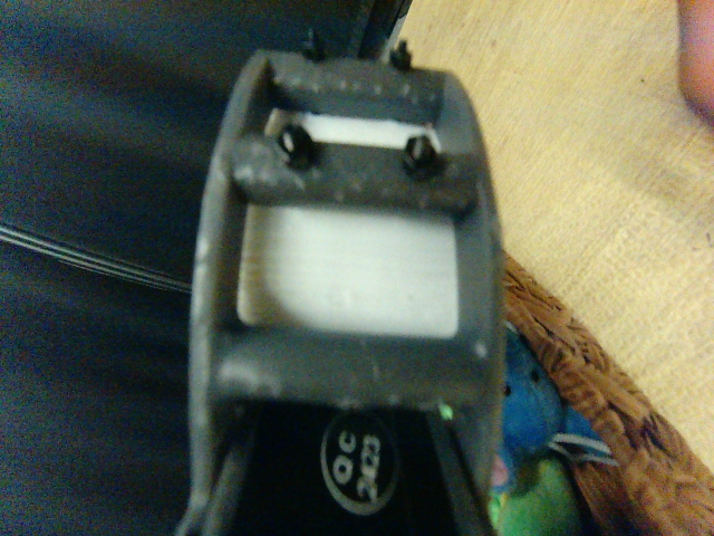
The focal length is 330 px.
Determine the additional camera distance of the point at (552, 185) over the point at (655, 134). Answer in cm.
4.5 cm

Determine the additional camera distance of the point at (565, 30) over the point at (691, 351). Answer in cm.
8.0 cm

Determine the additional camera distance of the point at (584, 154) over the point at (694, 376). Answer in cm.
5.7 cm

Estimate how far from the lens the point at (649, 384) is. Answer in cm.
12.8 cm

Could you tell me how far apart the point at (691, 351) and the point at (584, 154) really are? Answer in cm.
10.4 cm

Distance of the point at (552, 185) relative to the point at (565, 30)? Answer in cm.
9.9 cm

